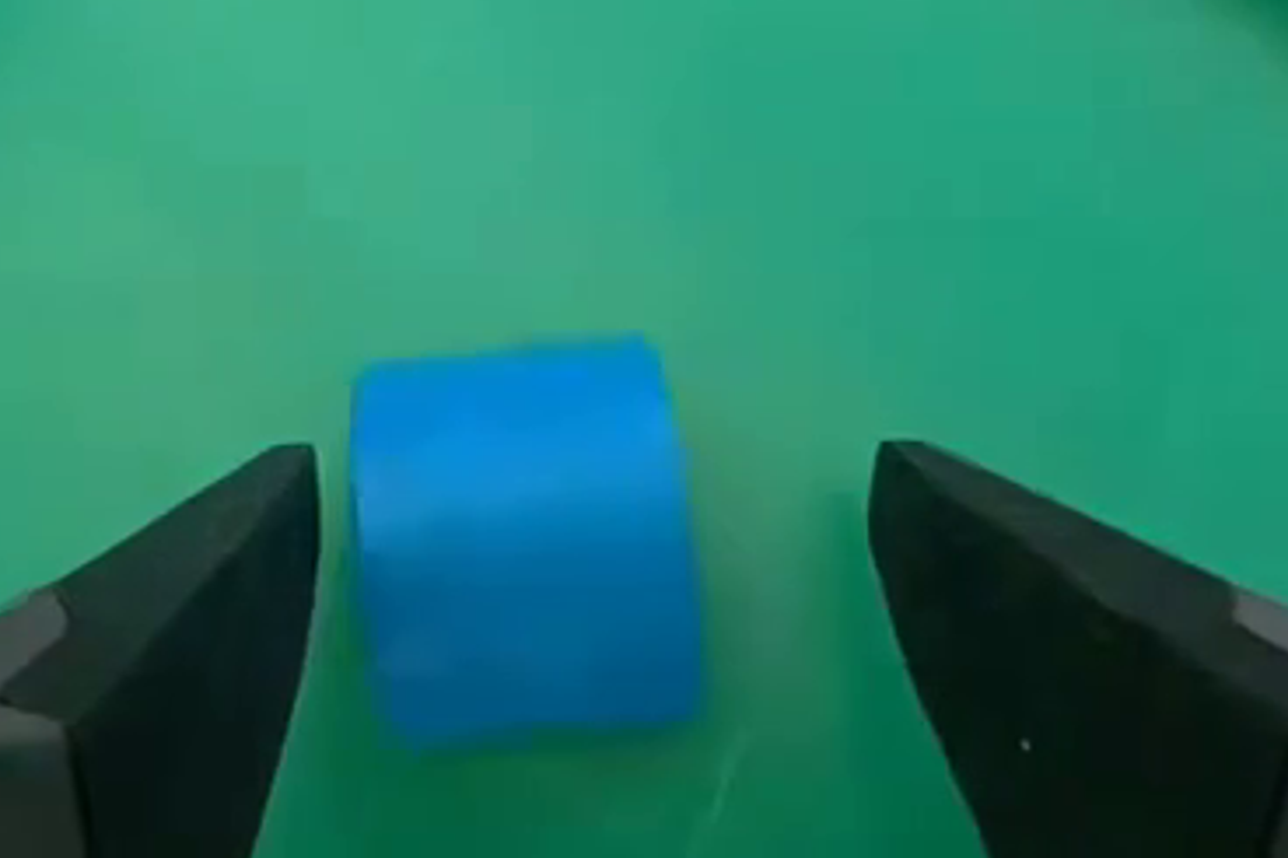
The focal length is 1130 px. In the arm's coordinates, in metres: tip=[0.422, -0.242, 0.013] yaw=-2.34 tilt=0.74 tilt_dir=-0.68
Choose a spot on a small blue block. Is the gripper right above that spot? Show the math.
Small blue block: at (523, 530)
Going straight down, the gripper lands at: (588, 480)
Error right in the picture ~ -0.007 m
Error up in the picture ~ -0.006 m
Picture right, in the arm's axes = (cos(yaw), sin(yaw)) = (cos(-2.34), sin(-2.34)) = (-0.696, -0.718)
Picture up, in the arm's axes = (-sin(yaw), cos(yaw)) = (0.718, -0.696)
Move = error right * picture right + error up * picture up = -0.007 * (-0.696, -0.718) + (-0.006) * (0.718, -0.696) = (0.001, 0.009) m
Target = tip + move = (0.422, -0.242) + (0.001, 0.009) = (0.423, -0.233) m
Distance to move = sqrt(0.001**2 + 0.009**2) = 0.009 m
Lined up (within 0.02 m)? 0.009 < 0.02, so yes
